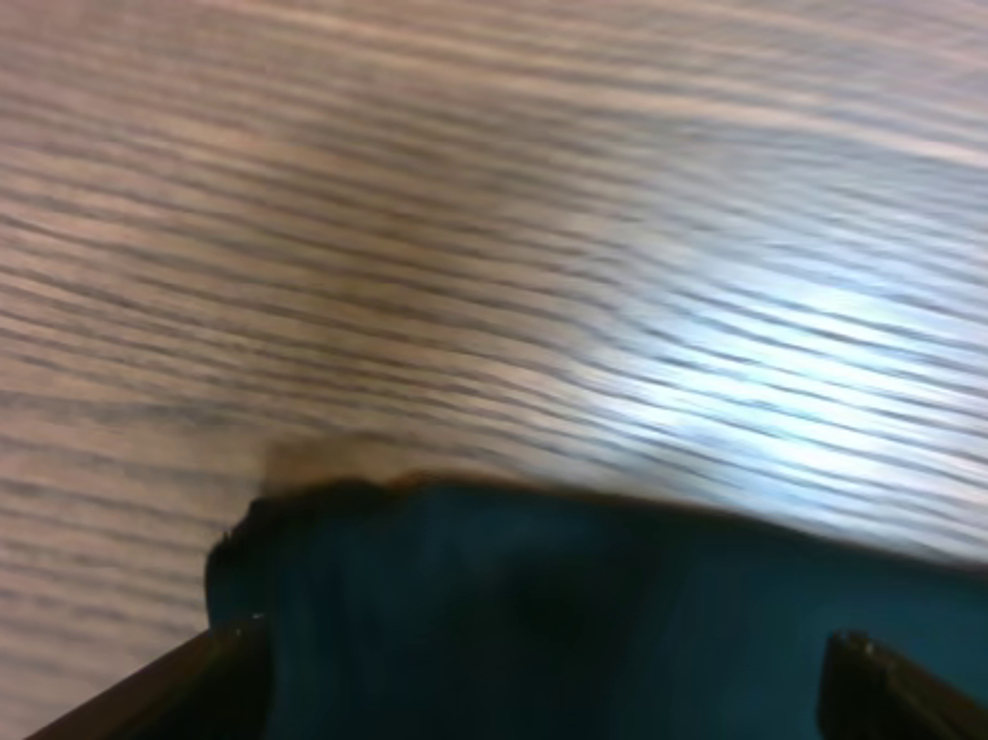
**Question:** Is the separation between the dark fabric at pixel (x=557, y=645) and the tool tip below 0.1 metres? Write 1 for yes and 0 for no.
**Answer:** 1

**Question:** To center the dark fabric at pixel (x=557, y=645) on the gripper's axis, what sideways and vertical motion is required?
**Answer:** 0.002 metres to the right / 0.046 metres down

